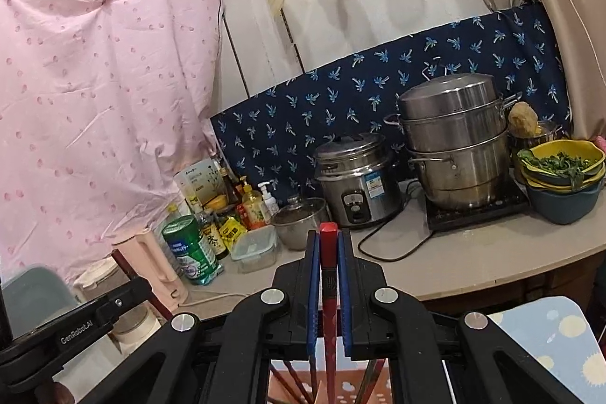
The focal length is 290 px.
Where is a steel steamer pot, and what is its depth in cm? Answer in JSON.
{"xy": [355, 165], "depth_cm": 83.2}
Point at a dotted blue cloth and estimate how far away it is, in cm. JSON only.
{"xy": [552, 328], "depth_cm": 32.5}
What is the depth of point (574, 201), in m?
0.471
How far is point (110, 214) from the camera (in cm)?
69.2
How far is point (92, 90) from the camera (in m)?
0.681
